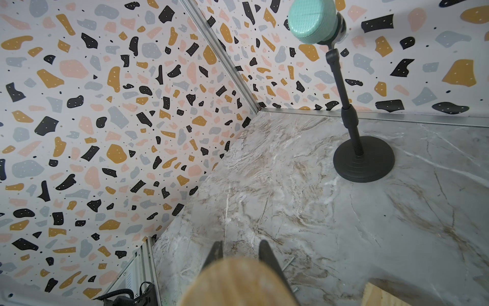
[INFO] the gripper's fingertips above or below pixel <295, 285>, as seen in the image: Above.
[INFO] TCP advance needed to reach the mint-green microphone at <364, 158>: 27.3 centimetres.
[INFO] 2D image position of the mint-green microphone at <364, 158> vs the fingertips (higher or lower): Higher.
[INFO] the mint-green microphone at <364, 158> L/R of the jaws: Right.
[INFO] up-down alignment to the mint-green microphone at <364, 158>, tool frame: Down by 9.4 centimetres.
